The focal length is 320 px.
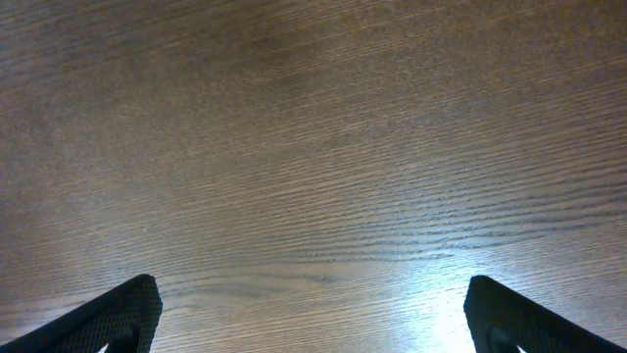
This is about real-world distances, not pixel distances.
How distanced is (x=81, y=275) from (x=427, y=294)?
23.9cm

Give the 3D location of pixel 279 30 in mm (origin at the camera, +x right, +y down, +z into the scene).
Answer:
(-18, -85, 187)

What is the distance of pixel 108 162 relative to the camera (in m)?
0.207

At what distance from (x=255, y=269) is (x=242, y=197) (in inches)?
1.96

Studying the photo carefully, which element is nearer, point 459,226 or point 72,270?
point 459,226

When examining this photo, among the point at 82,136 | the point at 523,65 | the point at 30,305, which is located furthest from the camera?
the point at 30,305

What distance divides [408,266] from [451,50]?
135 millimetres

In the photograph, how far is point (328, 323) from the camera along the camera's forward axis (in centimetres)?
21.7

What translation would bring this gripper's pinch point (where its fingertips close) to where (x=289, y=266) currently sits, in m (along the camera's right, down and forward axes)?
(-0.014, 0.026, 0.117)

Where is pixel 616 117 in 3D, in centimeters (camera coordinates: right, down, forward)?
(17.8, -3.4, 18.4)

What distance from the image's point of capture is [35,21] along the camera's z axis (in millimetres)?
194

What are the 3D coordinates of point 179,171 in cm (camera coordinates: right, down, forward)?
(-8.5, -0.3, 20.5)

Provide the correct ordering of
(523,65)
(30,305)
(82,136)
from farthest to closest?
1. (30,305)
2. (82,136)
3. (523,65)

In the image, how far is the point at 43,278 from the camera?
225 mm

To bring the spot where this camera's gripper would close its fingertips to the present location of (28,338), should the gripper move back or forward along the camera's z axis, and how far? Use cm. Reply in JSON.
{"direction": "back", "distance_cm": 3.6}

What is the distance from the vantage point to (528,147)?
0.190 m

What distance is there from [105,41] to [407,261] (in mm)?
235

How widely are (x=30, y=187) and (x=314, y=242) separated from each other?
196 mm

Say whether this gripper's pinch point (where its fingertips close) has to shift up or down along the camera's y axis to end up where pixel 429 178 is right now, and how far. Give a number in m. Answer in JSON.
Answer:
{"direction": "up", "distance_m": 0.033}

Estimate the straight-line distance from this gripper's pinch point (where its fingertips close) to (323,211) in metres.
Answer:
0.110

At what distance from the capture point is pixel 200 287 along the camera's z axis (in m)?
0.218

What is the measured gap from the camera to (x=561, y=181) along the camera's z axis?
0.192 m

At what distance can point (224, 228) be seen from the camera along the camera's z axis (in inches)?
8.27

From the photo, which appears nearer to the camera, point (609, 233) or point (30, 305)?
point (609, 233)

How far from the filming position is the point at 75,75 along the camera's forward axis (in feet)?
0.651

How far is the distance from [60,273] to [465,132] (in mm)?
289
